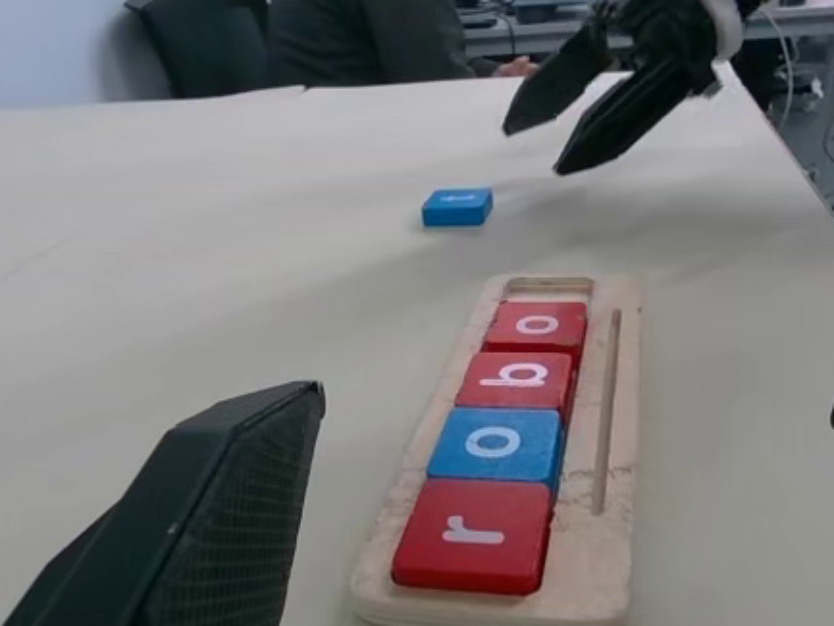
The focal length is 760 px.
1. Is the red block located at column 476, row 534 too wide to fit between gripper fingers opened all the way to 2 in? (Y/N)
N
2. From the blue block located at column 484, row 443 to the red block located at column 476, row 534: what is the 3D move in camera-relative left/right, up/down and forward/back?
left 0.0 in; down 0.7 in; back 1.0 in
